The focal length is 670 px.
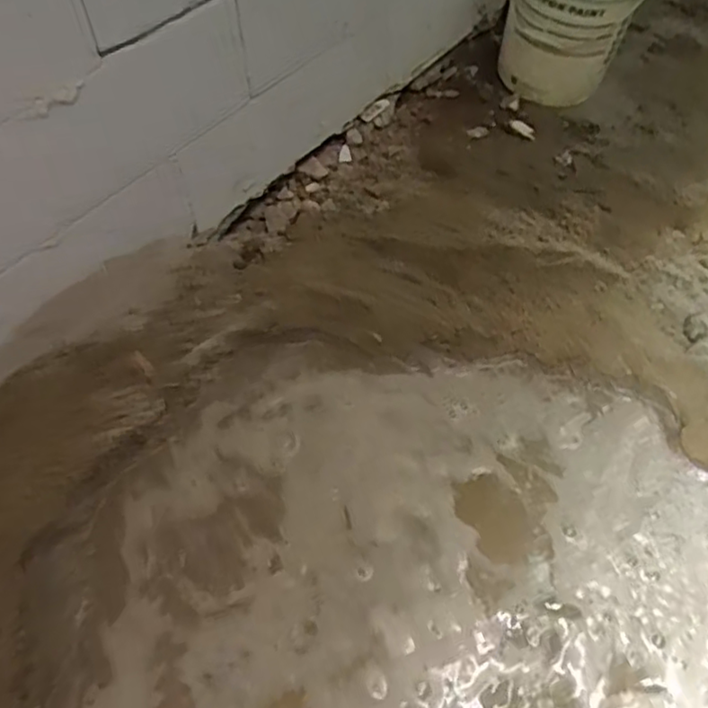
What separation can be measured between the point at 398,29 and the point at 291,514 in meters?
1.11

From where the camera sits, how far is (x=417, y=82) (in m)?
1.57

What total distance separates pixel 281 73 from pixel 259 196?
25.1 centimetres

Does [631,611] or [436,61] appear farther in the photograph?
[436,61]

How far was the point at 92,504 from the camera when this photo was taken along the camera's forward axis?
85.6 centimetres

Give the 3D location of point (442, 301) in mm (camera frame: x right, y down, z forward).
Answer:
(153, -92, 1159)

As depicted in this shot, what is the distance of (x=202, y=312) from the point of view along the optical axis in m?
1.12

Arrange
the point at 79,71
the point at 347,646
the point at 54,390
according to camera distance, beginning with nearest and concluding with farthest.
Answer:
the point at 347,646
the point at 79,71
the point at 54,390

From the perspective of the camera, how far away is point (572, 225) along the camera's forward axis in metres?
1.32

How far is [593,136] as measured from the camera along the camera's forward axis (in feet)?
5.04

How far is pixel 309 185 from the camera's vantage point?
4.652ft

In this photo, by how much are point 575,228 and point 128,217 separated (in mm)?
837

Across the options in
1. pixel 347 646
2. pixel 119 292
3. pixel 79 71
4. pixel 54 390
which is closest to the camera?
pixel 347 646

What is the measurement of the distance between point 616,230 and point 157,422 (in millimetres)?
979

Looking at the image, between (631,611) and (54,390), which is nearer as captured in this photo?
(631,611)

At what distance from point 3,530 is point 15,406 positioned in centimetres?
23.2

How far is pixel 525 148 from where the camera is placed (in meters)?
1.52

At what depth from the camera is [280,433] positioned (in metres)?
0.95

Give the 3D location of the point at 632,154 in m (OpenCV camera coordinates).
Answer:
(0.630, -0.452, 1.494)

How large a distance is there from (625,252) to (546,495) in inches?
25.47

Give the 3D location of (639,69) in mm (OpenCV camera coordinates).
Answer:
(735, -733, 1695)

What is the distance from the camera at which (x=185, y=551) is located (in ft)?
2.78

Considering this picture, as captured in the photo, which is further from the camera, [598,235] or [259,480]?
[598,235]
